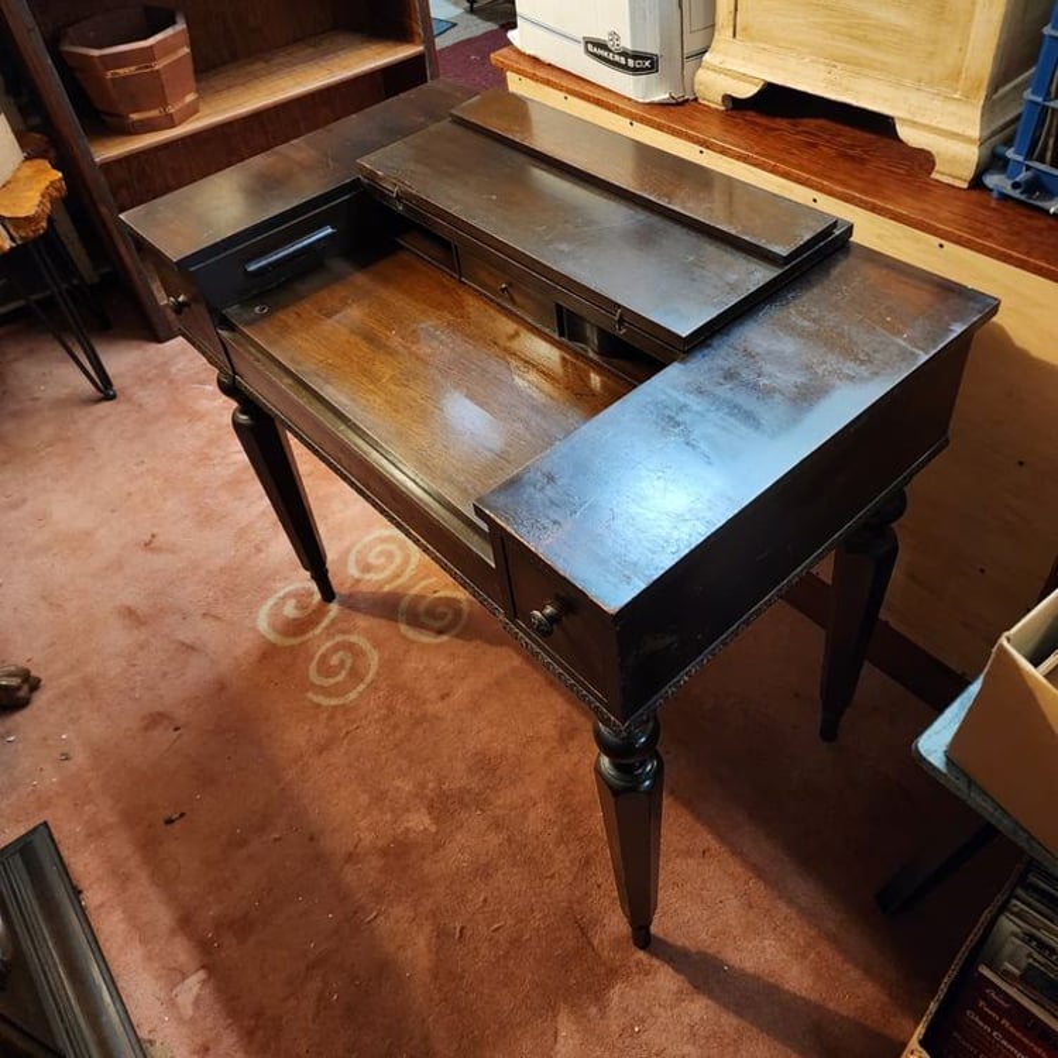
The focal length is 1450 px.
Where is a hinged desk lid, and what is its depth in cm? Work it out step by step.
Location: (605, 215)
Opposite edges: (360, 160), (800, 270)
Apparent size = sqrt((800 - 360)^2 + (270 - 160)^2) = 454 px
Physical size ≈ 57.6 cm
Depth = focal length * physical size / apparent size = 1450 * 57.6 / 454 = 184.0 cm
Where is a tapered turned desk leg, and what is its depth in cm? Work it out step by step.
Location: (856, 608)
Opposite edges: (823, 738), (893, 493)
Apparent size = sqrt((893 - 823)^2 + (738 - 493)^2) = 255 px
Physical size ≈ 35.6 cm
Depth = focal length * physical size / apparent size = 1450 * 35.6 / 255 = 202.4 cm
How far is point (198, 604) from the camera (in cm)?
267.6
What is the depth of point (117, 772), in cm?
239.9
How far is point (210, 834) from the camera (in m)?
2.29
